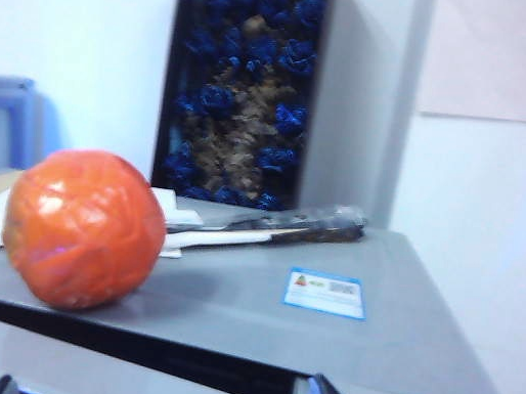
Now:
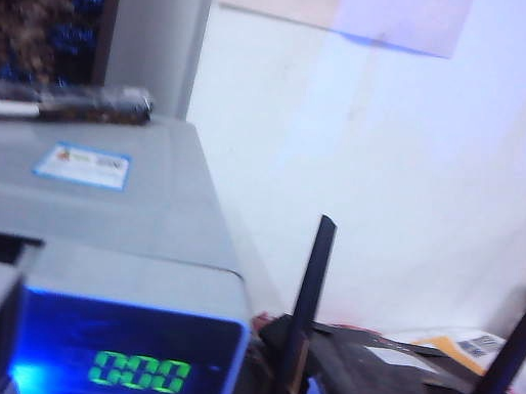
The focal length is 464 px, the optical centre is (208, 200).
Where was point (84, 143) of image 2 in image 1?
[312, 266]
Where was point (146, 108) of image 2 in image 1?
[361, 225]
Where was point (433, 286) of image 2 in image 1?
out of view
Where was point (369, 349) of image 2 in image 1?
out of view
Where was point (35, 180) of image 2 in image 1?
[287, 310]
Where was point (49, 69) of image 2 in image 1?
[257, 186]
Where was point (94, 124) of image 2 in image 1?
[314, 244]
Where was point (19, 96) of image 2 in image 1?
[254, 225]
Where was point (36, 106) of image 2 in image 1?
[269, 234]
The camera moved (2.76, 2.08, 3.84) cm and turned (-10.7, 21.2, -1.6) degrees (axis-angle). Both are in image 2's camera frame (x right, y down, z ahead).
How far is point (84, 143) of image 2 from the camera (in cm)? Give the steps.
Same point in image 1: (312, 266)
Lens distortion: small
With the camera's turn undone = (312, 266) rotated by (10.7, -21.2, 1.6) degrees = (137, 178)
Shift in x = 137 - 84 = 53 px
Pixels from centre = 137 - 208 = -71 px
Depth = (focal length × move right - pixels from centre × move ahead) / shift = (464 × 2.76 - (-71) × 3.84) / 53 = (1280.64 - (-272.64)) / 53 = 1553.28 / 53 = 29.3 cm
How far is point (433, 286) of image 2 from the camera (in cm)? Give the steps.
Same point in image 1: out of view, so can't triangulate
Depth ≈ 68.4 cm
